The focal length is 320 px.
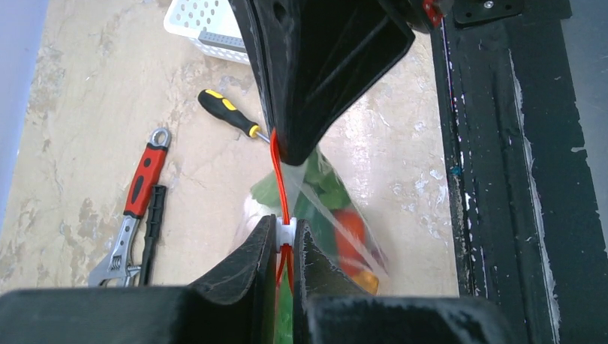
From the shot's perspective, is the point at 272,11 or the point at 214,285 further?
the point at 272,11

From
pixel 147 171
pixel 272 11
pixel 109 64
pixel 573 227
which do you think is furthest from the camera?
pixel 109 64

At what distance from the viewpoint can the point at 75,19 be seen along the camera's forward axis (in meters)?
0.607

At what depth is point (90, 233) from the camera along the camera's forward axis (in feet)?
1.587

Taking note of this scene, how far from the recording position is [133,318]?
0.031 m

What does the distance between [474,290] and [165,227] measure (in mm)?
385

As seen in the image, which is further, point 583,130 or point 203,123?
point 203,123

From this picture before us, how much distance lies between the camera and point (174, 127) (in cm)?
47.9

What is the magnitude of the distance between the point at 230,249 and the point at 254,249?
32.6 cm

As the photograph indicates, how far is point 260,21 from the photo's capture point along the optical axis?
115mm

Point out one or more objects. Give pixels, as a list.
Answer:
- orange-red zipper strip (281,181)

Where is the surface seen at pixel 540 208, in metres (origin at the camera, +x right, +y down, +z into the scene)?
(0.232, 0.036, 0.314)

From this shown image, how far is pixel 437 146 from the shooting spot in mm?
364

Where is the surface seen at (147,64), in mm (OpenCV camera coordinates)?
(-255, -175, 524)

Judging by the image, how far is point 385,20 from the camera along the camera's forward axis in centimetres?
12.2

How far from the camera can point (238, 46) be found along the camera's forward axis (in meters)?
0.374

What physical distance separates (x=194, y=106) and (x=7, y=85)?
39.7 centimetres

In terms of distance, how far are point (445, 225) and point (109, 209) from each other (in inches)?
18.21
